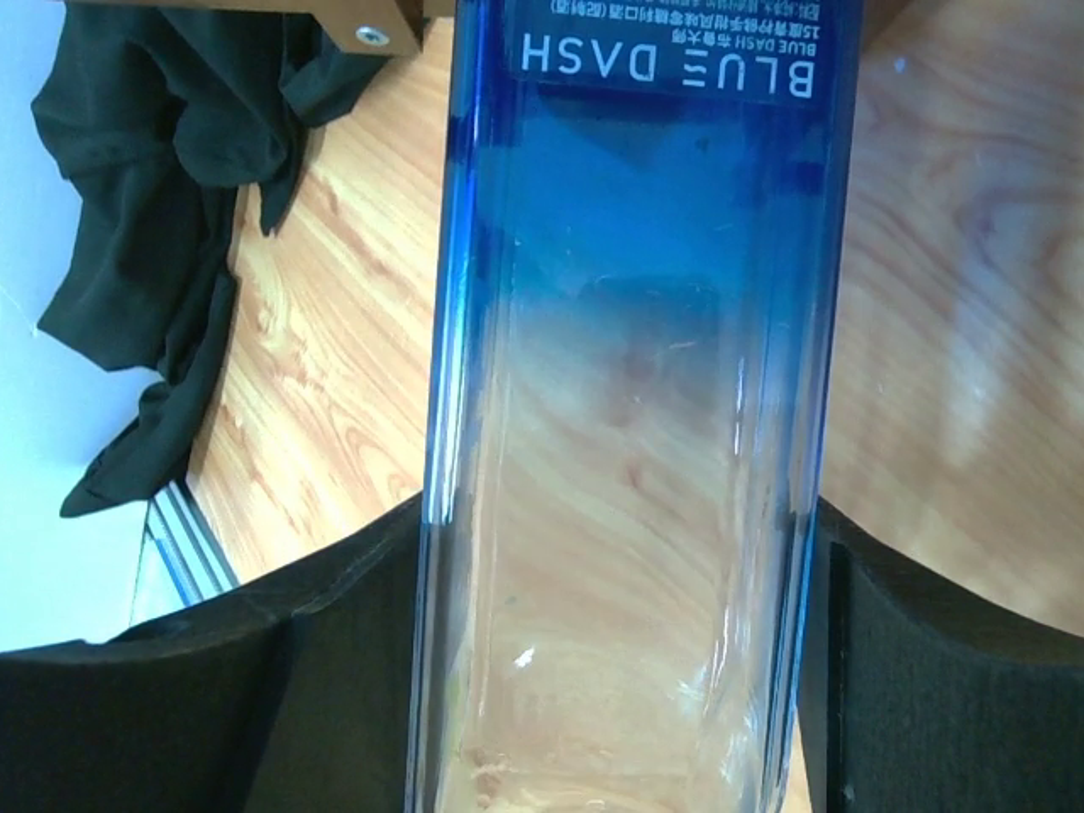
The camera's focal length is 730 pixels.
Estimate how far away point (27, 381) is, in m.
0.462
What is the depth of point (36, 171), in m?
0.405
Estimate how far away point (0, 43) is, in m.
0.368
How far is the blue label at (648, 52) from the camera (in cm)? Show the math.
True span: about 4.9 cm
Edge pixels: (508, 52), (830, 52)
Apparent span = 830 - 508 = 322 px
Depth = focal length * true span / apparent span = 730 * 4.9 / 322 = 11.1 cm
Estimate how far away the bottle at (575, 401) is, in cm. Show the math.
True span: about 6.1 cm
Edge pixels: (433, 392), (823, 419)
Apparent span = sqrt((823 - 433)^2 + (419 - 392)^2) = 391 px
Depth = focal length * true span / apparent span = 730 * 6.1 / 391 = 11.4 cm
